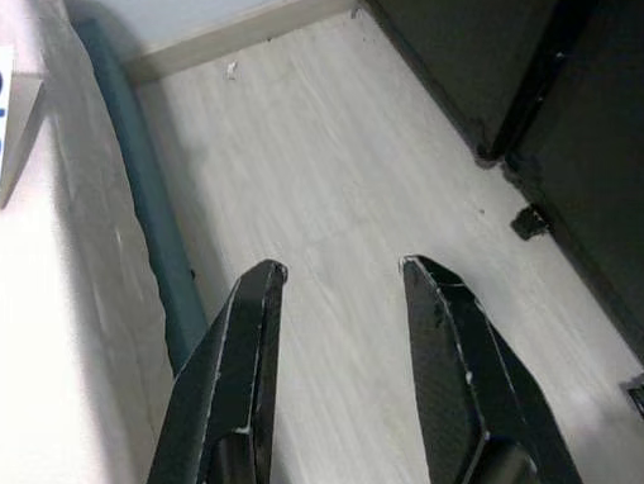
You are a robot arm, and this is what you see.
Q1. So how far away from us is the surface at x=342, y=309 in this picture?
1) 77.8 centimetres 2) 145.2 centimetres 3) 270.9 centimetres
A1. 1) 77.8 centimetres

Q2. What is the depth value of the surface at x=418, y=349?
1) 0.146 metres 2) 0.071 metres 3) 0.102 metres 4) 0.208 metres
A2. 3) 0.102 metres

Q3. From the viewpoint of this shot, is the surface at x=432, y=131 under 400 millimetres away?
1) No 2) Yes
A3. 1) No

